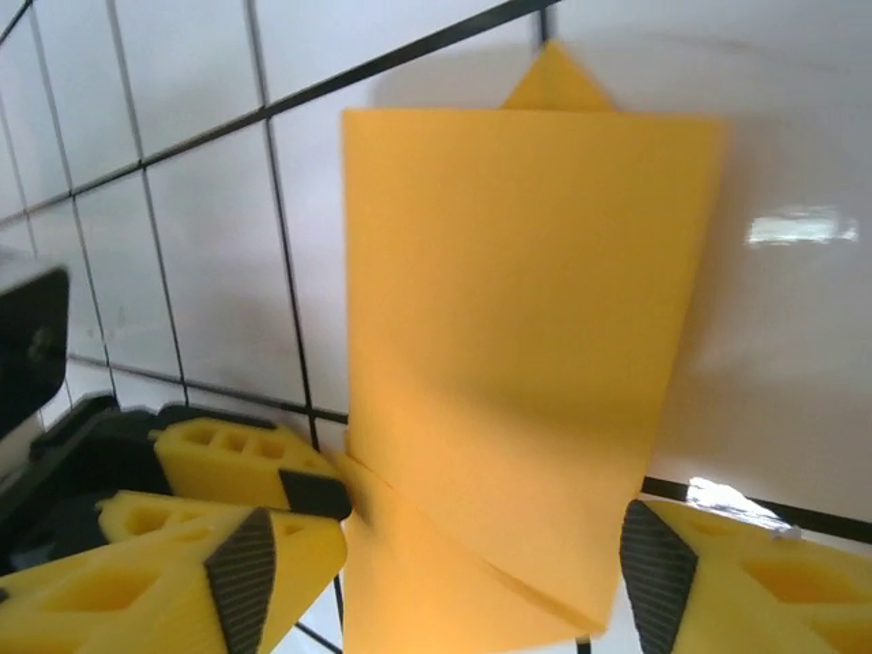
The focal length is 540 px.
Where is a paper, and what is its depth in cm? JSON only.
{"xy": [525, 244], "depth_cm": 11.5}
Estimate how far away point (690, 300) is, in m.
0.099
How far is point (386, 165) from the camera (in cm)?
13.7
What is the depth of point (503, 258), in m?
0.119
